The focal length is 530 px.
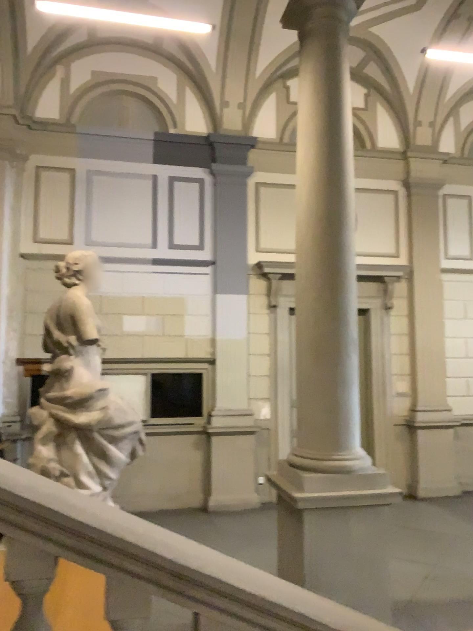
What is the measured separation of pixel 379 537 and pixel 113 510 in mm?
3176

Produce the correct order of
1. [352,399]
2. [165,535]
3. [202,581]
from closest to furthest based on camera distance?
1. [202,581]
2. [165,535]
3. [352,399]

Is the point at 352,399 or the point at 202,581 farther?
the point at 352,399

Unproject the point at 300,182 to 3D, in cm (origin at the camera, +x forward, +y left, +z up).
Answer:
(460, -55, 114)

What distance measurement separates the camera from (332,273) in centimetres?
443

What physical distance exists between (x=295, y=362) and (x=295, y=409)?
1.28 ft

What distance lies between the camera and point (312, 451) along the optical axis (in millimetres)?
4359

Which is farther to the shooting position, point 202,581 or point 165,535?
point 165,535

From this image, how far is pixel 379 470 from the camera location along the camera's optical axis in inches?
167

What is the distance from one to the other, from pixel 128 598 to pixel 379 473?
308 centimetres

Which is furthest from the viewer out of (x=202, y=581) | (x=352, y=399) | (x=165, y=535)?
(x=352, y=399)

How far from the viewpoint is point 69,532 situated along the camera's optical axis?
1458 mm

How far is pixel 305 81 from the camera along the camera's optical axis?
4.69 m

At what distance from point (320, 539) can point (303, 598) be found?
8.73 feet

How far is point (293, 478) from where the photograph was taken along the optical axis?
13.7ft

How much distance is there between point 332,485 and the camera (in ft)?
13.5

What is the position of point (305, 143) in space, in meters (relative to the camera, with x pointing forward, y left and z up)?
(4.64, -0.60, 1.50)

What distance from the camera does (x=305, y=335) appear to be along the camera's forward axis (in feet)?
14.6

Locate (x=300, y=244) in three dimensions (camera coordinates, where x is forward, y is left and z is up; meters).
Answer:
(4.52, -0.54, 0.60)

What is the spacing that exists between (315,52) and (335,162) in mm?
998

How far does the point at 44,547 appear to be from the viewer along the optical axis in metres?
1.48

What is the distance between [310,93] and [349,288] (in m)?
1.75
